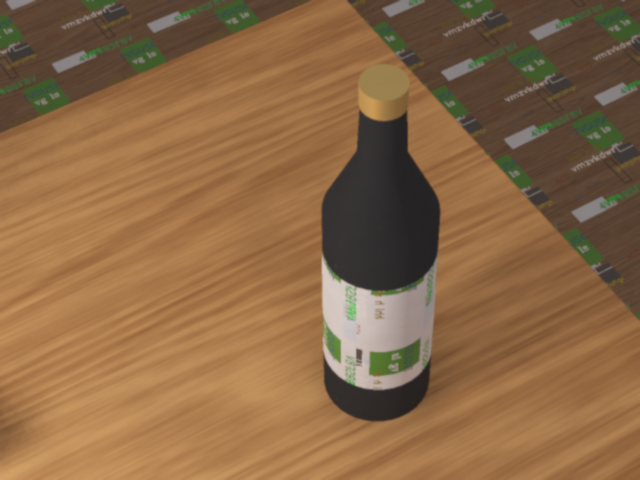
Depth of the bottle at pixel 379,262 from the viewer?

1.096 m

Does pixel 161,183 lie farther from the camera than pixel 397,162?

yes

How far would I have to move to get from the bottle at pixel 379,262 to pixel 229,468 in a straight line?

0.210 m

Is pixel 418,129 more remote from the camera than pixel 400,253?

yes

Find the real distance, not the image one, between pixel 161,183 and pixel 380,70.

0.386 m

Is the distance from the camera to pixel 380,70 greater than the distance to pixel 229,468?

no

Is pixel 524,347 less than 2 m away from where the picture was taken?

yes

